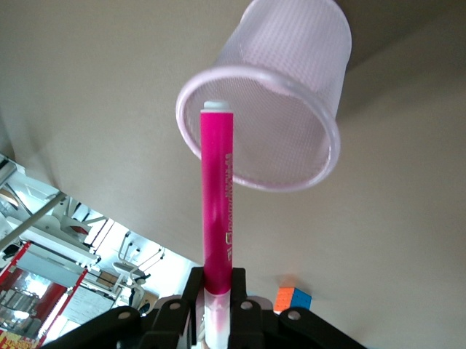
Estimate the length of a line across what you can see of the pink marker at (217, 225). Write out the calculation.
Actual size ≈ 1.3 cm
Edge pixels: (203, 225), (231, 225)
Size in the image = 231 − 203 = 28 px
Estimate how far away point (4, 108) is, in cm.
42.0
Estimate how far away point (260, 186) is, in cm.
18.5
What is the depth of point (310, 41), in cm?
13.7
